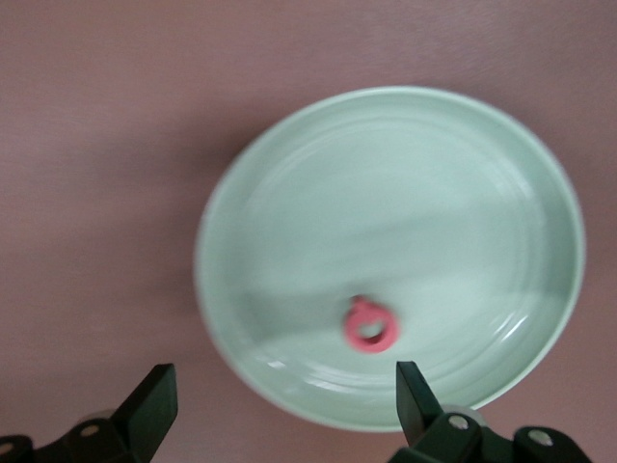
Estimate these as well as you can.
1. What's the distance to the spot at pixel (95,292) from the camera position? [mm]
234 millimeters.
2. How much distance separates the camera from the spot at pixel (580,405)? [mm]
244 millimeters.
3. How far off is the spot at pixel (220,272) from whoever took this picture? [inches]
8.0 inches.
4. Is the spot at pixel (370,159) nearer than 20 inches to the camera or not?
Yes.
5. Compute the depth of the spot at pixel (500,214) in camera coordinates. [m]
0.198 meters.
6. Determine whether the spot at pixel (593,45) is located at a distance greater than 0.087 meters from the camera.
Yes.
